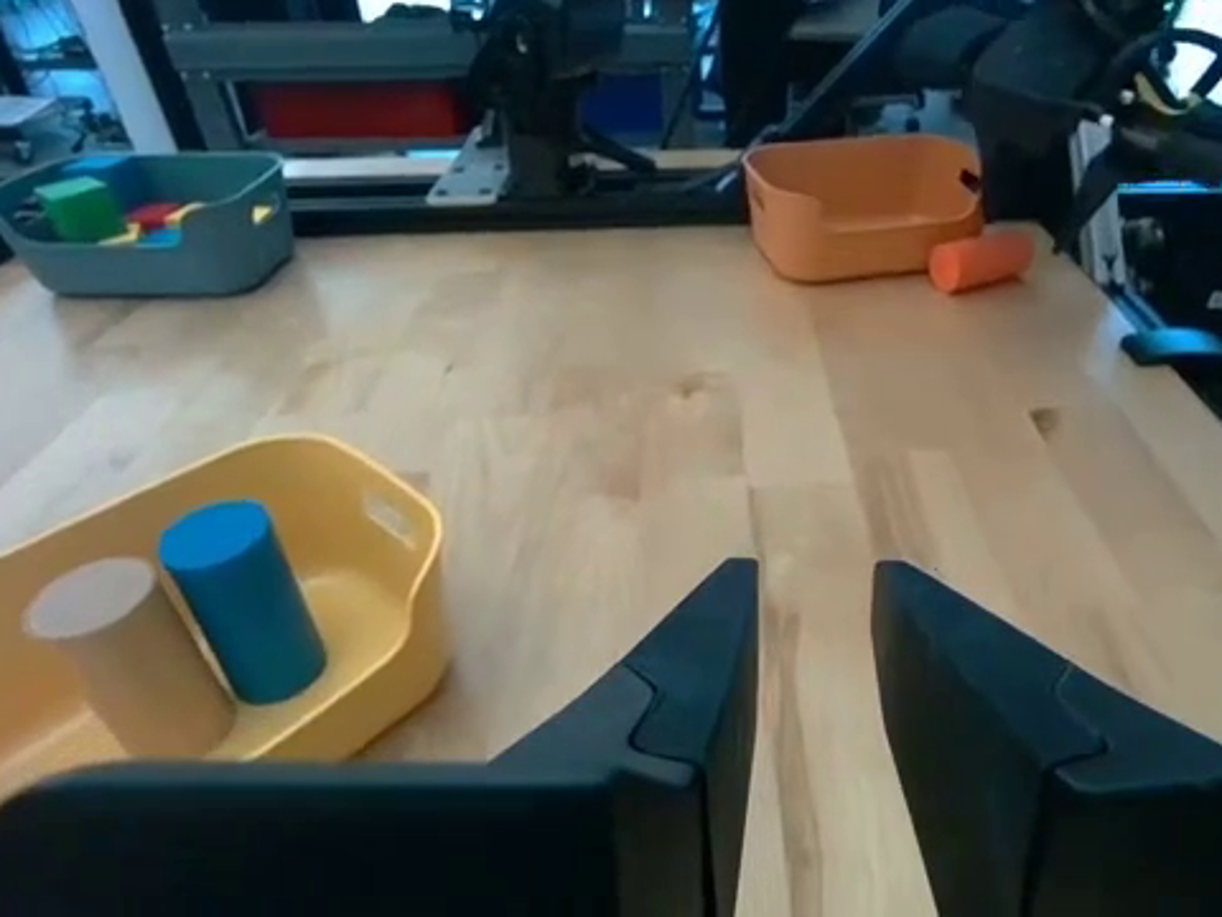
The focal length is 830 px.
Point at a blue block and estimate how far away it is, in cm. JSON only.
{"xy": [225, 561], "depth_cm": 23.5}
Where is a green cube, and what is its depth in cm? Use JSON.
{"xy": [77, 199], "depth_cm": 48.1}
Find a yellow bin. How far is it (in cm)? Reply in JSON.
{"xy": [8, 729], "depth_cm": 25.2}
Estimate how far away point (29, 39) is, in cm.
357.1
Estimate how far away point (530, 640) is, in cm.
29.2
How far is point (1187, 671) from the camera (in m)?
0.279
